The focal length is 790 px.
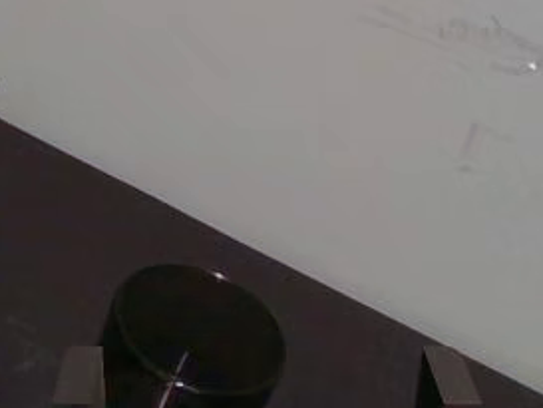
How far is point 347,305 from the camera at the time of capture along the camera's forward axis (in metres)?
0.44

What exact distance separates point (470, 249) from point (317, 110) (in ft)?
0.37

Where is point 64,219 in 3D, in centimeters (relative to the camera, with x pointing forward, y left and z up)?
(40.0, 10.6, -0.8)

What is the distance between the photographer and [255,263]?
435 mm

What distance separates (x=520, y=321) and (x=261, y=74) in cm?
19.7

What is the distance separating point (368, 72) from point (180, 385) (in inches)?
8.34

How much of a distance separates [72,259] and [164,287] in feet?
0.29

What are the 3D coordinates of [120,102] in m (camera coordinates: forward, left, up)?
(0.447, 0.088, 0.059)

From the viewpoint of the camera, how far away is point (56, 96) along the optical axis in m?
0.46

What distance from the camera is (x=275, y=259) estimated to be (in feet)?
1.47

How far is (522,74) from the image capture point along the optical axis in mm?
392

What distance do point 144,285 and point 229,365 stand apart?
52 mm

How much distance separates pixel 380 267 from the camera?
1.478ft

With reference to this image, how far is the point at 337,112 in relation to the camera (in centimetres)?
42.1

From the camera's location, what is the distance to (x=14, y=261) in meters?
0.36

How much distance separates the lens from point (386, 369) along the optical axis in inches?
16.01

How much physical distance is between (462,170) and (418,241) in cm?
4.8

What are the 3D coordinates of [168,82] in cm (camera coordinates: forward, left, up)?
(43.5, 5.8, 6.9)
